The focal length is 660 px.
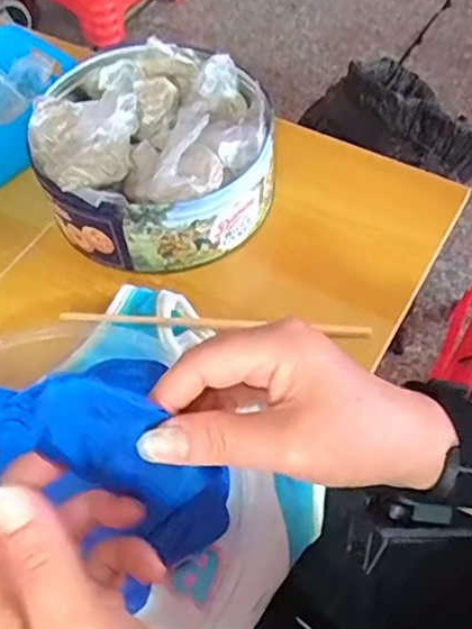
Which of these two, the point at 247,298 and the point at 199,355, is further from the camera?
the point at 247,298

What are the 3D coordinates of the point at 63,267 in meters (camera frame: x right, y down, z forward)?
(-0.136, -0.037, 0.532)

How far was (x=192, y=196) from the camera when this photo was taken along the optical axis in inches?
18.16

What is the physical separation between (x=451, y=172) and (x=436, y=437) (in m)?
0.69

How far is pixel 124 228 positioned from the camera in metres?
0.49

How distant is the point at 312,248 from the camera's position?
532mm

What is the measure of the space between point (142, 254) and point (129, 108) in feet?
0.38

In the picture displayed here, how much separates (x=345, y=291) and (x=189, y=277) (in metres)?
0.12

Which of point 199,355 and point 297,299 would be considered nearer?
point 199,355

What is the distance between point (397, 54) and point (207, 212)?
3.654 feet

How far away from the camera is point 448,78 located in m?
1.33

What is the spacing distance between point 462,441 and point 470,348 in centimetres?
50.2

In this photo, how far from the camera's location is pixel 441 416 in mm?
312

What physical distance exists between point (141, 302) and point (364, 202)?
8.15 inches

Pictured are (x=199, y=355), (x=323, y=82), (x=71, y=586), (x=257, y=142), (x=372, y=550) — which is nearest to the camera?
(x=71, y=586)

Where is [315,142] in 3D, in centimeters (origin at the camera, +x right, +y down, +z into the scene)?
(7.2, -15.6, 60.2)

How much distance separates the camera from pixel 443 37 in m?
1.38

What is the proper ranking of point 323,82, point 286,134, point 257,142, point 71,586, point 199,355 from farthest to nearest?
point 323,82
point 286,134
point 257,142
point 199,355
point 71,586

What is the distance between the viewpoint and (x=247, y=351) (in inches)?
11.35

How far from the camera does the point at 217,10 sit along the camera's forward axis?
1451mm

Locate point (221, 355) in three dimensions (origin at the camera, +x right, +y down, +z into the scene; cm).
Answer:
(-0.6, 1.8, 28.9)

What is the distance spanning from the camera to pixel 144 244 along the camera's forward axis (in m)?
0.50
